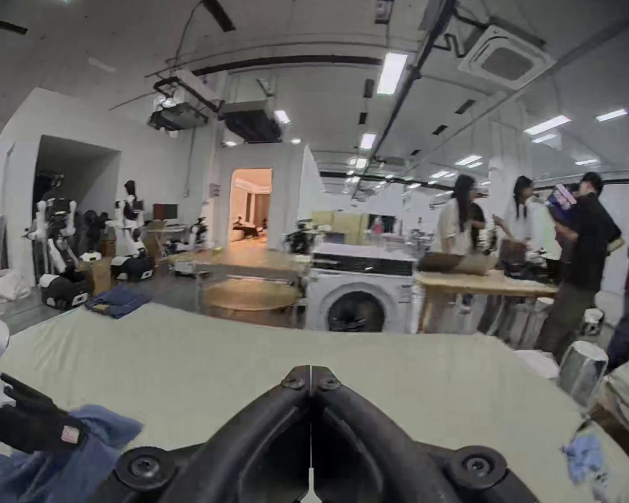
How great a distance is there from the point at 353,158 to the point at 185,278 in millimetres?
6846

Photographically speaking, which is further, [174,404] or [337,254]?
[337,254]

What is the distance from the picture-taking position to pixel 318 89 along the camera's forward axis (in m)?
6.210

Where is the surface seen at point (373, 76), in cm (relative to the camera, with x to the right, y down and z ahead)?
(160.7, -477.2, 532.6)

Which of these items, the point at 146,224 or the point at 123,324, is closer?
the point at 123,324

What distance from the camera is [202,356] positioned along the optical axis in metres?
0.657

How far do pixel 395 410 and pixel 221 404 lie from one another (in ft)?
1.397

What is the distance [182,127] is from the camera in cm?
505.8

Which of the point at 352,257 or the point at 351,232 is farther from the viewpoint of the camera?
the point at 351,232

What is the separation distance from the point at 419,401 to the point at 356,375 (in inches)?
7.95

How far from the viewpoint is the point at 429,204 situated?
774.2cm

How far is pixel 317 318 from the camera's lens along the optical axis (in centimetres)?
133.2

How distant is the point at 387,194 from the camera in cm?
783.3

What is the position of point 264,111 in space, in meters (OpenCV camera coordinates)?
(-1.049, -3.022, 4.545)

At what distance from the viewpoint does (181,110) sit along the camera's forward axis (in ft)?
13.688

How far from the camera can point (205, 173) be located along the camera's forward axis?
5.458m

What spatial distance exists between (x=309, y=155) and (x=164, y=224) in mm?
4448

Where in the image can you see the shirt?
(58, 466)
